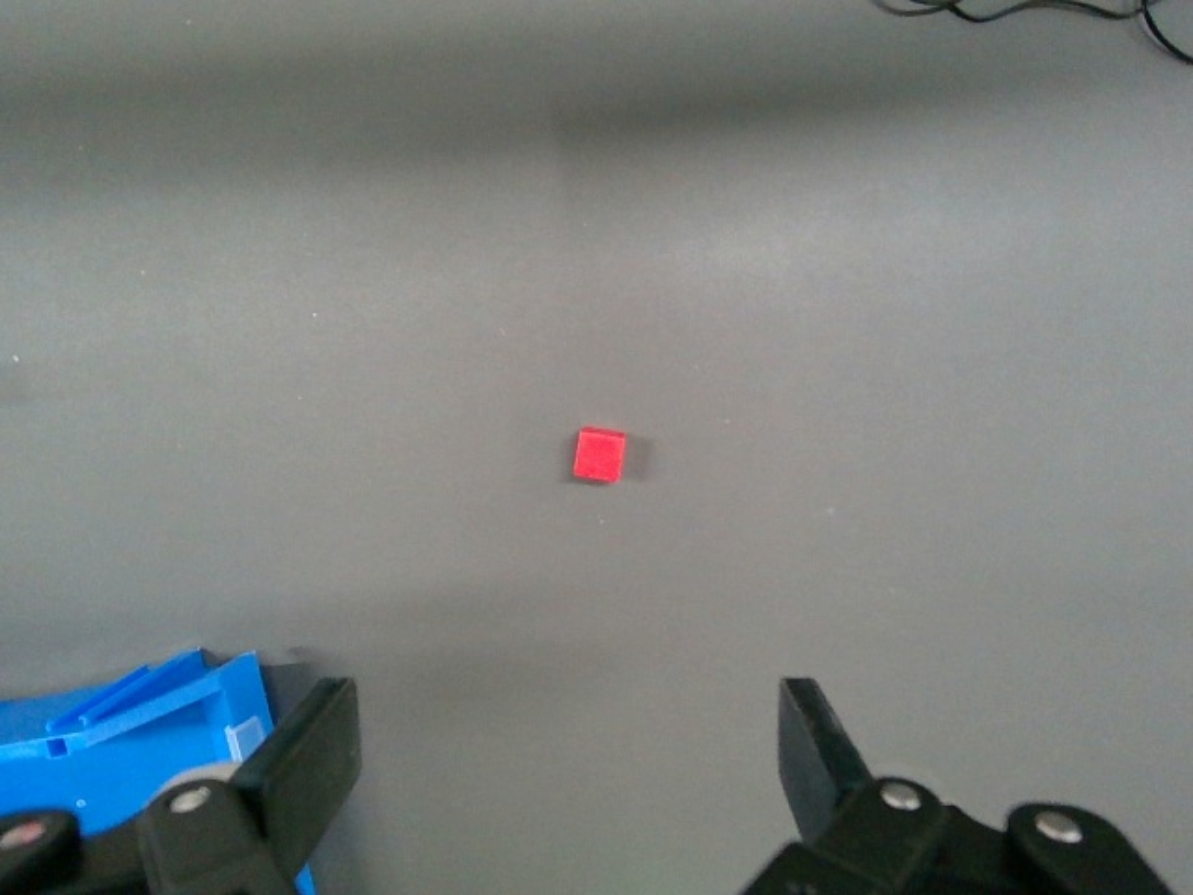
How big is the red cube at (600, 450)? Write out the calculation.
Real span ≈ 3.9 cm
Edge pixels: (596, 479), (604, 429)
Span in pixels = sqrt((604 - 596)^2 + (479 - 429)^2) = 51 px
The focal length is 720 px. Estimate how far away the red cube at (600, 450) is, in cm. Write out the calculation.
Distance from the camera = focal length * real span / span in pixels = 720 * 3.9 / 51 = 55.1 cm
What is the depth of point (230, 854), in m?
0.091
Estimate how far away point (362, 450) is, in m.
0.608
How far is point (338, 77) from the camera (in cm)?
57.4
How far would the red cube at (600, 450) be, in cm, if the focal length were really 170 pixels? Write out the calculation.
Distance from the camera = focal length * real span / span in pixels = 170 * 3.9 / 51 = 13.0 cm
